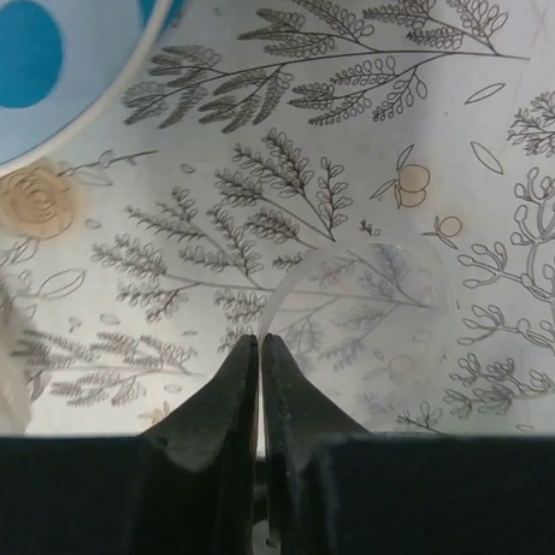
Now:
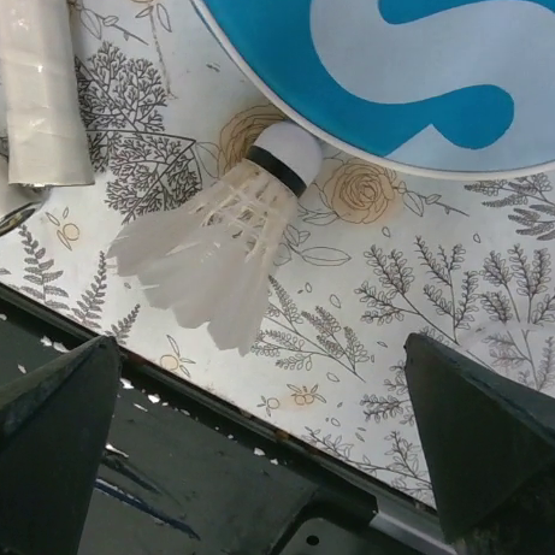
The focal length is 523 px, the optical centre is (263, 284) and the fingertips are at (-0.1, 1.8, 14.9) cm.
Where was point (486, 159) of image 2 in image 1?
[75, 94]
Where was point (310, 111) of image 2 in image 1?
out of view
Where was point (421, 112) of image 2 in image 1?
out of view
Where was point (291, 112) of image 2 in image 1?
out of view
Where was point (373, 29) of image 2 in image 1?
out of view
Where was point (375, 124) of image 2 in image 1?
out of view
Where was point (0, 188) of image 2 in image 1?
out of view
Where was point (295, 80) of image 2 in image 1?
out of view
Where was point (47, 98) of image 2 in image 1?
out of view
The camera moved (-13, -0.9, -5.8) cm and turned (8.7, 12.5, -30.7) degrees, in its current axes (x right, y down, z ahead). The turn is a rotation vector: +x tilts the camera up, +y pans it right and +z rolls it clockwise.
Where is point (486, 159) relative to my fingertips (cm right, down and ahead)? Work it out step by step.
Same point in image 1: (75, 94)
Lens distortion: small
Without the rotation = (75, 94) rotated by (-8.7, -12.5, 30.7) degrees = (66, 65)
Shift in x = 66 − 486 = -420 px
Pixels from centre = 66 − 263 = -197 px
Depth = (focal length × move right − pixels from centre × move ahead) / shift = (523 × (-13) − (-197) × (-5.8)) / (-420) = (-6799 − 1142.6) / (-420) = -7941.6 / (-420) = 18.9 cm
Right of the camera = (x − centre x) × depth / focal length = (486 − 263) × 18.9 / 523 = 8.1 cm
Down from the camera = (y − centre y) × depth / focal length = (159 − 284) × 18.9 / 523 = -4.5 cm
Offset = (right, down, depth) − fingertips = (8.1, -4.5, 18.9) − (-0.1, 1.8, 14.9) = (8.2, -6.3, 4.0) cm
Between the fingers? no
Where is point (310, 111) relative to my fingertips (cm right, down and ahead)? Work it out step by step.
Same point in image 1: out of view, so can't triangulate
Depth ≈ 18.5 cm
Right of the camera = (x − centre x) × depth / focal length = (310 − 263) × 18.5 / 523 = 1.7 cm
Down from the camera = (y − centre y) × depth / focal length = (111 − 284) × 18.5 / 523 = -6.1 cm
Offset = (right, down, depth) − fingertips = (1.7, -6.1, 18.5) − (-0.1, 1.8, 14.9) = (1.8, -7.9, 3.6) cm
Between the fingers? no
